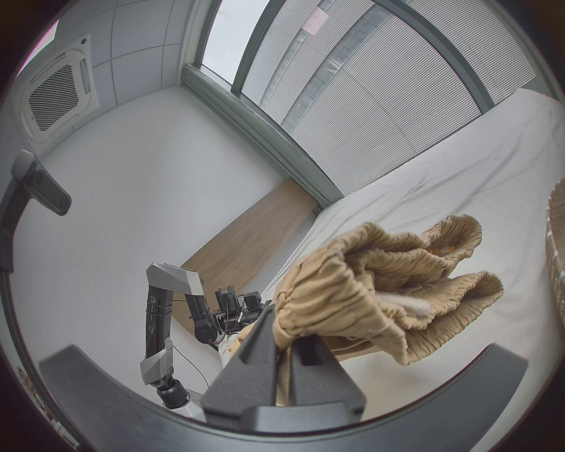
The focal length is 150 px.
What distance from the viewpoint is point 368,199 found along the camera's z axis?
84.0 centimetres

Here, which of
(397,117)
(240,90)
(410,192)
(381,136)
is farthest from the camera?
(240,90)

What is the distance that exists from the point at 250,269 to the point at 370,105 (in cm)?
142.7

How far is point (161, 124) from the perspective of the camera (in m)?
1.104

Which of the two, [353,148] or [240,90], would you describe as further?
[240,90]

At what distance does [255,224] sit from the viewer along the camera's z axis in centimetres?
116.0

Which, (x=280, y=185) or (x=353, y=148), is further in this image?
(x=280, y=185)

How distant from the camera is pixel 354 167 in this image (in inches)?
45.70

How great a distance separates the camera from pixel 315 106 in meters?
1.030

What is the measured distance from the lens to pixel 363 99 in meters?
0.791

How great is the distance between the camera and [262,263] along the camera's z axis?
106.7 centimetres

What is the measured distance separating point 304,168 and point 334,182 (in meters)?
0.320

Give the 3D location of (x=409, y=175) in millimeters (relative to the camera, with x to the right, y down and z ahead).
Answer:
(680, -272, 637)

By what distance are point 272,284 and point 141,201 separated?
112.6 centimetres

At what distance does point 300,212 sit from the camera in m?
1.375

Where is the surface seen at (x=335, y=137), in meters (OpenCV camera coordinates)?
(0.442, -0.734, 1.107)

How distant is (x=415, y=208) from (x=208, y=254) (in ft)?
3.667

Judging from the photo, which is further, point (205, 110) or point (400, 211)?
point (205, 110)

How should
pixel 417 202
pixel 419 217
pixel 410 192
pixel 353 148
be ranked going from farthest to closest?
pixel 353 148 → pixel 410 192 → pixel 417 202 → pixel 419 217

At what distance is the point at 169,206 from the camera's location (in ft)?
3.203

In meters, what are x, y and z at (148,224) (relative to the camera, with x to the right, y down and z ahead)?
(-0.939, -0.018, 0.869)

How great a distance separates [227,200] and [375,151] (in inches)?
48.33

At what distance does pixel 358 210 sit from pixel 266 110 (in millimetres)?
1322
